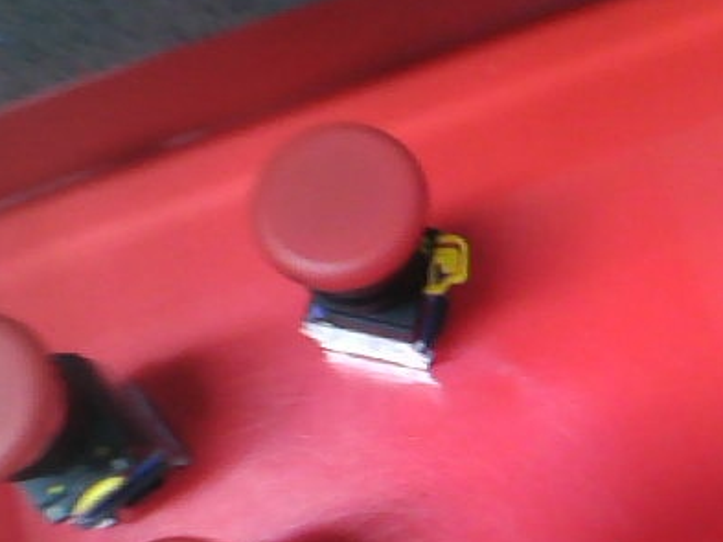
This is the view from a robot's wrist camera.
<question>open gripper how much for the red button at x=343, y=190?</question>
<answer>3.6 centimetres</answer>
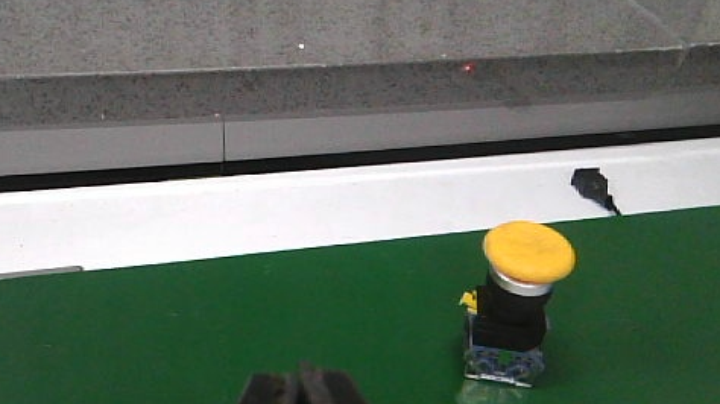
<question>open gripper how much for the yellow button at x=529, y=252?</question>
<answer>3.9 centimetres</answer>
